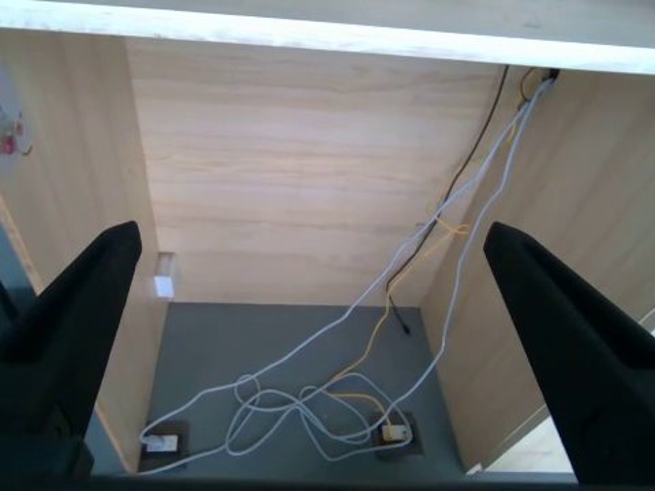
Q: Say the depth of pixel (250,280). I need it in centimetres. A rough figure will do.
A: 117 cm
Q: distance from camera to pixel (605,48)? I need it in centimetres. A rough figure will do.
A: 32 cm
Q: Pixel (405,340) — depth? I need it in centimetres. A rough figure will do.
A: 125 cm
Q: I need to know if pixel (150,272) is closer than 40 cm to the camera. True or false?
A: False
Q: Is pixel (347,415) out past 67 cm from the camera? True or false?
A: True
